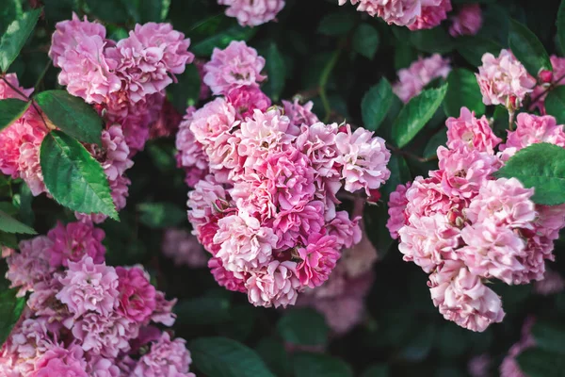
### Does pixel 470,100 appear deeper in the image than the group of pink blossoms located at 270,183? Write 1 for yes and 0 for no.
1

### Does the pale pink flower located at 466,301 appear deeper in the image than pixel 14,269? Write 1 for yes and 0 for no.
0

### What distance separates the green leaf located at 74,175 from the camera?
55.8 cm

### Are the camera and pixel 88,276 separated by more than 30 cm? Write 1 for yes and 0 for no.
1

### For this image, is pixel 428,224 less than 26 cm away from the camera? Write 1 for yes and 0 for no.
0

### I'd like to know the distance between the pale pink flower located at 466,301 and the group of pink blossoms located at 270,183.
12.1 cm

